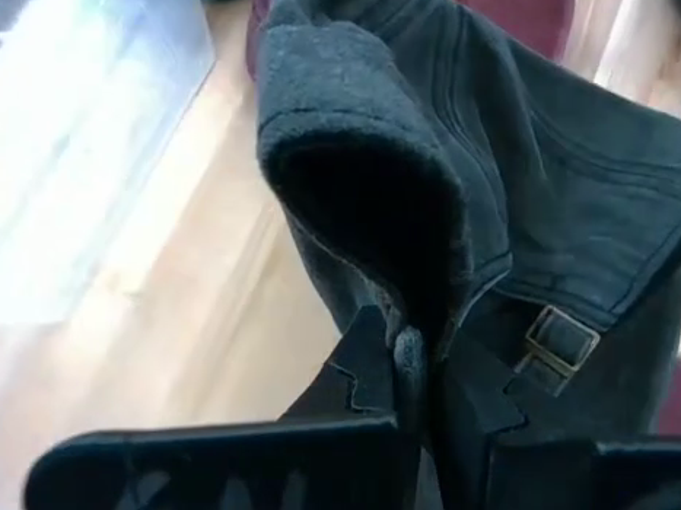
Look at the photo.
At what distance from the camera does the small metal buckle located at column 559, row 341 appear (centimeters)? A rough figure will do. 16 centimeters
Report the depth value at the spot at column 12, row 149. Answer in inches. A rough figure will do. 13 inches
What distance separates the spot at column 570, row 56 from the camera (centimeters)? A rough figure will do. 34 centimeters
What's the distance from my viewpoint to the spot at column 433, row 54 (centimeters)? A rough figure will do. 16 centimeters
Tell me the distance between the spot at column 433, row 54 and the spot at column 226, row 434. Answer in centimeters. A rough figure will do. 15 centimeters
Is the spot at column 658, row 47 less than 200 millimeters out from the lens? no
